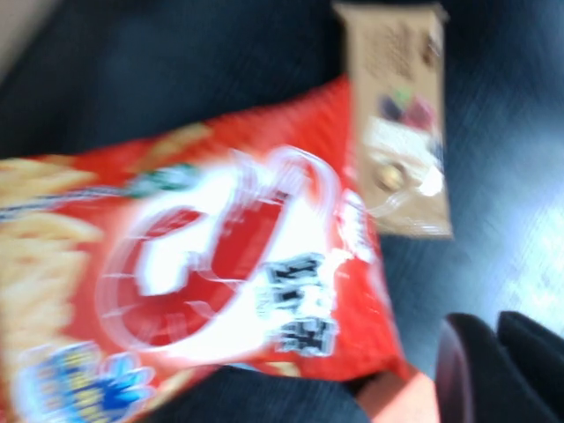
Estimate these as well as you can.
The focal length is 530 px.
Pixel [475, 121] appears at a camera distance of 0.326m.
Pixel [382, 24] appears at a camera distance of 0.304m.
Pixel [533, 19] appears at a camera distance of 0.336m.
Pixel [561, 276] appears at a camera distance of 0.332m.
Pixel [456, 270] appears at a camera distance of 0.321m.
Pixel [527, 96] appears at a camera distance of 0.333m.
